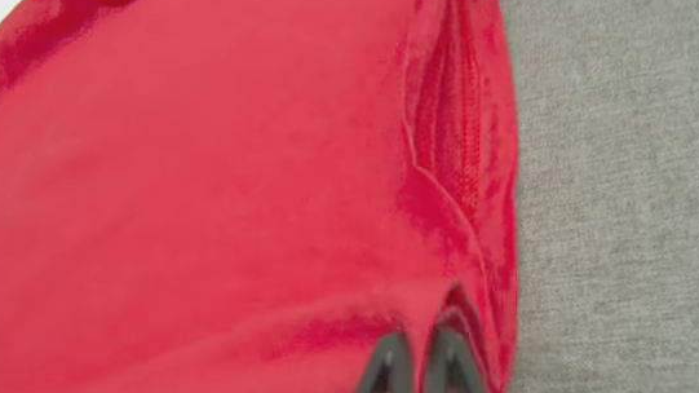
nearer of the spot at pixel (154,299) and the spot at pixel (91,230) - The spot at pixel (154,299).
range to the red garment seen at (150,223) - 0.236 m.
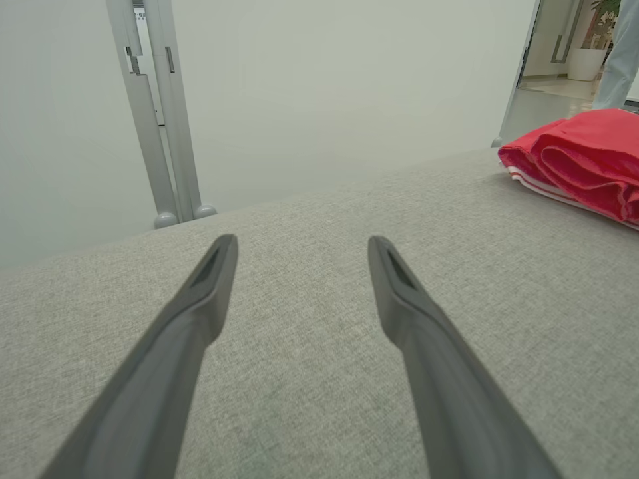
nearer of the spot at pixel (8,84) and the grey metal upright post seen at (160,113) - The spot at pixel (8,84).
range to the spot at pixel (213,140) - 0.545 m.
